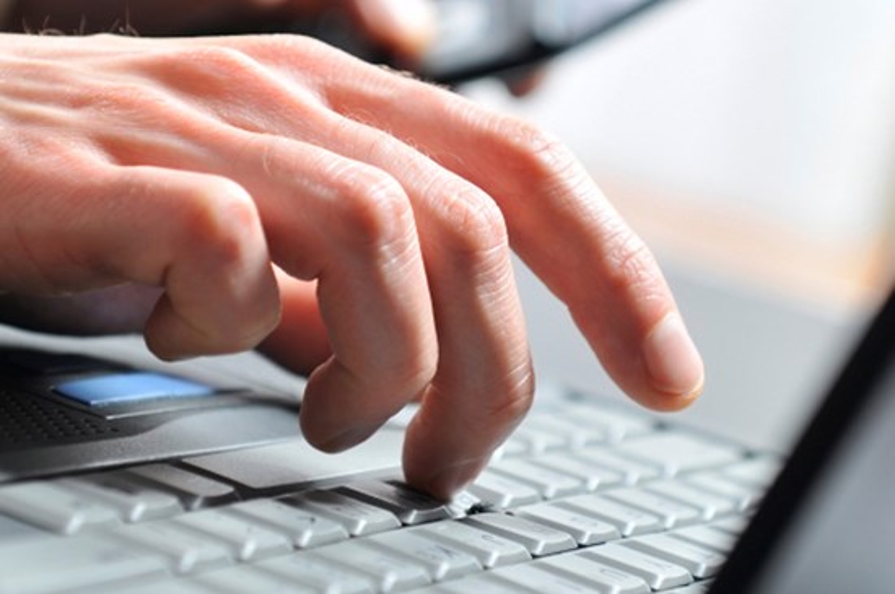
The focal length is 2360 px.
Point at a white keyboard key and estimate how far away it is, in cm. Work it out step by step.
Location: (679, 453)
Edges: (617, 448), (741, 456)
Span in the image = sqrt((741 - 617)**2 + (456 - 448)**2) = 124 px
Physical span ~ 2.7 cm
Depth = focal length * physical span / span in the image = 2360 * 2.7 / 124 = 51.4 cm
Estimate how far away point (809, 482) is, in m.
0.32
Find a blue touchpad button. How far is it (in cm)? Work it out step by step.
Location: (130, 388)
Edges: (56, 391), (212, 388)
Span in the image = sqrt((212 - 56)**2 + (391 - 388)**2) = 156 px
Physical span ~ 3.0 cm
Depth = focal length * physical span / span in the image = 2360 * 3.0 / 156 = 45.4 cm
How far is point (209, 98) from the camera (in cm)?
46.0
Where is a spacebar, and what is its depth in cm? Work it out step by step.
Location: (301, 462)
Edges: (184, 462), (399, 454)
Span in the image = sqrt((399 - 184)**2 + (462 - 454)**2) = 215 px
Physical span ~ 3.9 cm
Depth = focal length * physical span / span in the image = 2360 * 3.9 / 215 = 42.8 cm
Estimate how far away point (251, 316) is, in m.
0.41
